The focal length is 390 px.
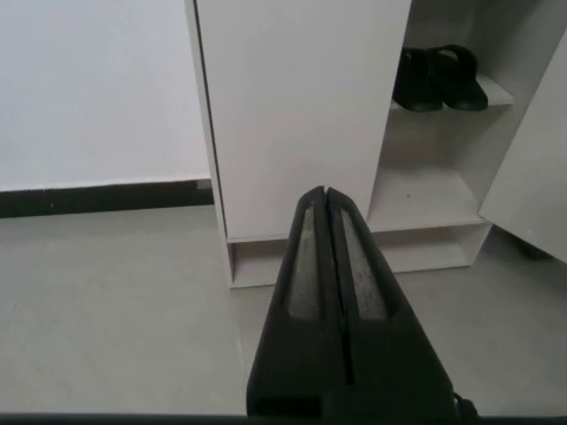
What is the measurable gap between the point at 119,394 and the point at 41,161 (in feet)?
1.737

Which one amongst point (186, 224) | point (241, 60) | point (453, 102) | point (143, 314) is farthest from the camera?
point (186, 224)

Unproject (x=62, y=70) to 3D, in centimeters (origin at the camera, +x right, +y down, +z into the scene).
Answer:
(-41.7, -26.9, 74.1)

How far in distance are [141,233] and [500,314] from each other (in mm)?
801

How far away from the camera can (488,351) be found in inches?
28.42

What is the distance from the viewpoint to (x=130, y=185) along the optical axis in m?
0.919

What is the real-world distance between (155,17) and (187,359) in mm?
618

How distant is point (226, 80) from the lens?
489mm

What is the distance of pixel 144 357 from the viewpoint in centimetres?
70.2

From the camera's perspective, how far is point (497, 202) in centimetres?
71.5

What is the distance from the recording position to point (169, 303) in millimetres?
781

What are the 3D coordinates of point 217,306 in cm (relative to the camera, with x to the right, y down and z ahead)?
(-13.1, 18.8, 77.8)

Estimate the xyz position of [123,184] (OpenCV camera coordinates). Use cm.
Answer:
(-37.4, -6.5, 91.6)

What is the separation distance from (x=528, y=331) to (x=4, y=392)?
3.196 feet

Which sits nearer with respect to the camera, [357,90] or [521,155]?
[357,90]

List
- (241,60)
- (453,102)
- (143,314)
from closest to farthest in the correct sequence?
(241,60)
(453,102)
(143,314)

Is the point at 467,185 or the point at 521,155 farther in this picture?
the point at 467,185

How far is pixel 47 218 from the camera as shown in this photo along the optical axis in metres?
0.935

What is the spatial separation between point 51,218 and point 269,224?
0.592 m

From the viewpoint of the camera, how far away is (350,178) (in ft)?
2.077

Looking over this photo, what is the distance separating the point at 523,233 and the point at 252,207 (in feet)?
1.648

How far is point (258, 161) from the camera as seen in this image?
58.0 cm

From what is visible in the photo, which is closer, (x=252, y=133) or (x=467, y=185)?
(x=252, y=133)
